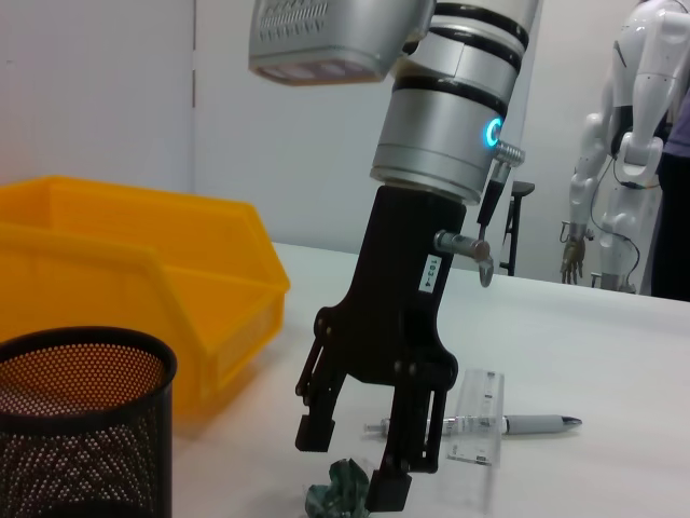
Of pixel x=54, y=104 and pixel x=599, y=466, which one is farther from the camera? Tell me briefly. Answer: Ranking pixel x=599, y=466 and pixel x=54, y=104 by depth, the farther comes out as pixel x=54, y=104.
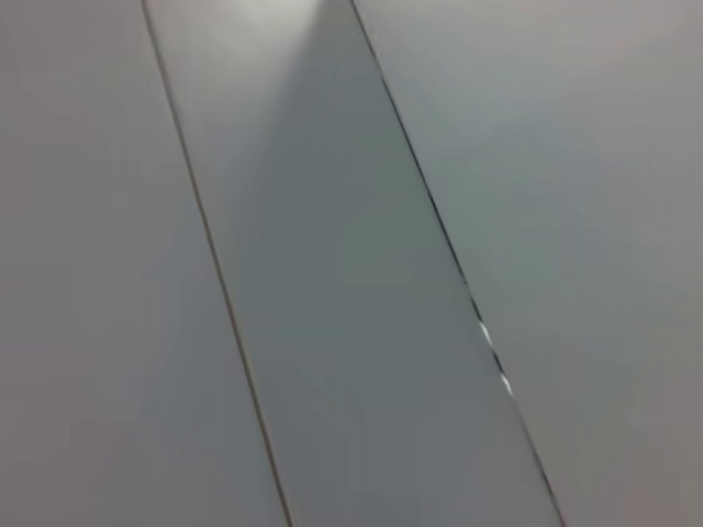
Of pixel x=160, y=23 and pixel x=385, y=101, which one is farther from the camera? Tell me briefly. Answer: Ranking pixel x=385, y=101 and pixel x=160, y=23 by depth, the farther comes out as pixel x=385, y=101.
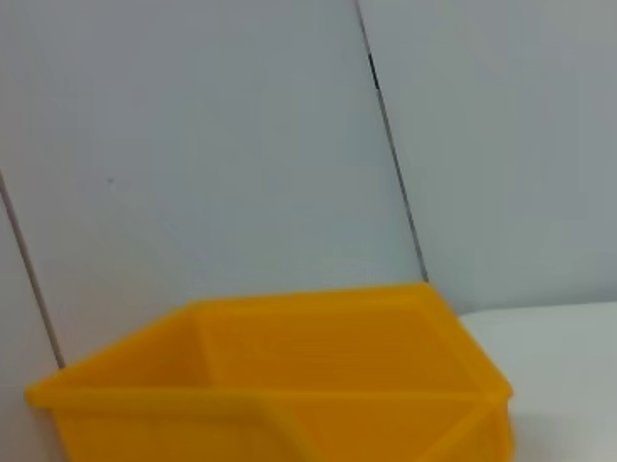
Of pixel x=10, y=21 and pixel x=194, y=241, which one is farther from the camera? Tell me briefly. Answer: Ranking pixel x=194, y=241 and pixel x=10, y=21 by depth, the farther comes out as pixel x=194, y=241.
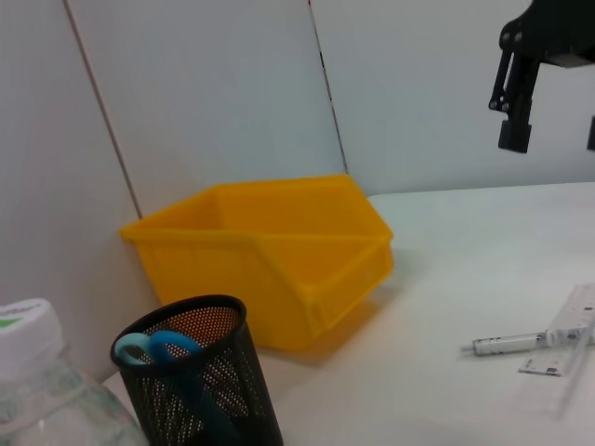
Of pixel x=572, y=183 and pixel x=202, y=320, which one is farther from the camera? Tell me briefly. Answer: Ranking pixel x=202, y=320 and pixel x=572, y=183 by depth, the farther comes out as pixel x=572, y=183.
